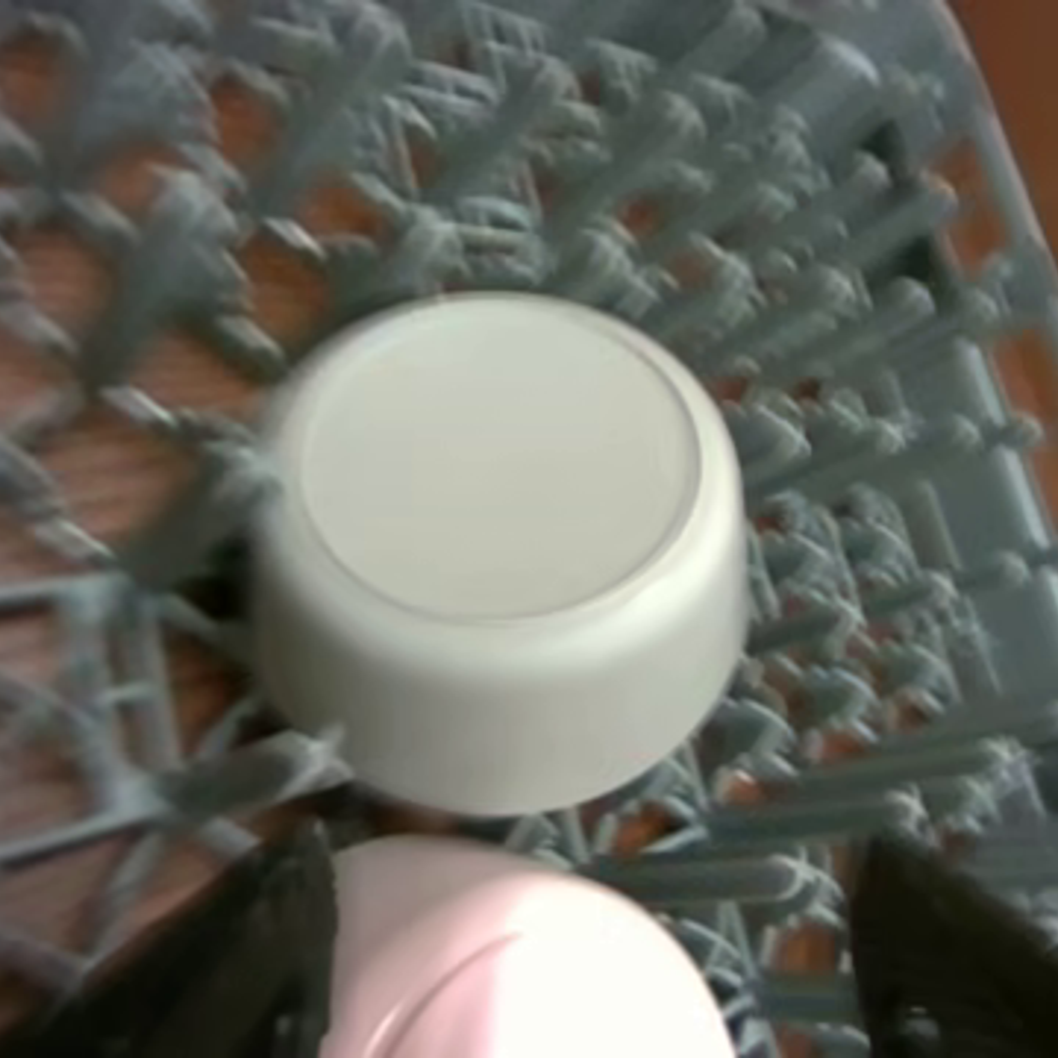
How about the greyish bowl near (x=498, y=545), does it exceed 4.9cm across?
Yes
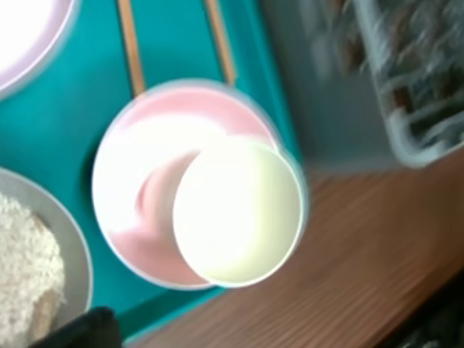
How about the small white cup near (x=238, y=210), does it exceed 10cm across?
No
